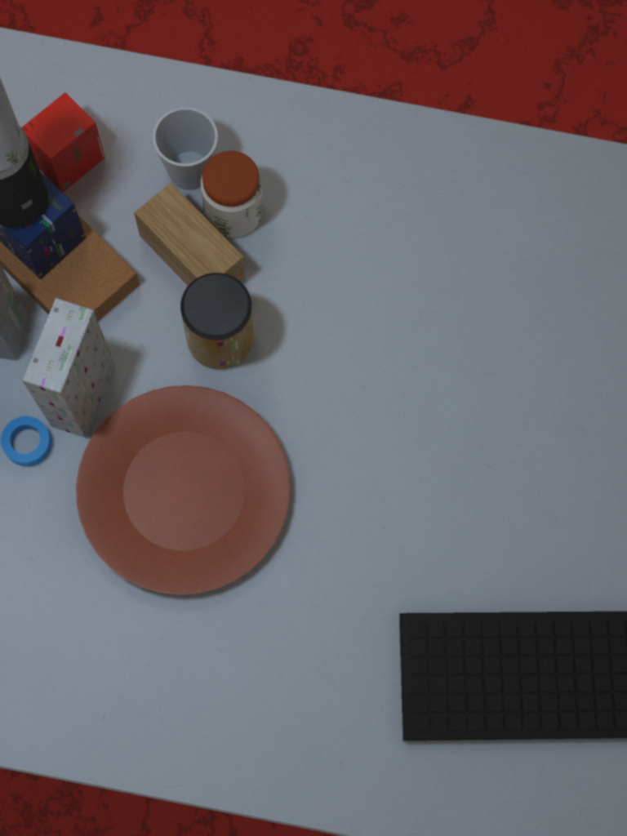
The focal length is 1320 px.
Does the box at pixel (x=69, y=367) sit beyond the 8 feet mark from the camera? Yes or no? no
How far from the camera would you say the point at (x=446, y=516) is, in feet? 4.7 feet
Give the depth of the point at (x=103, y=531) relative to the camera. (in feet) 4.6 feet
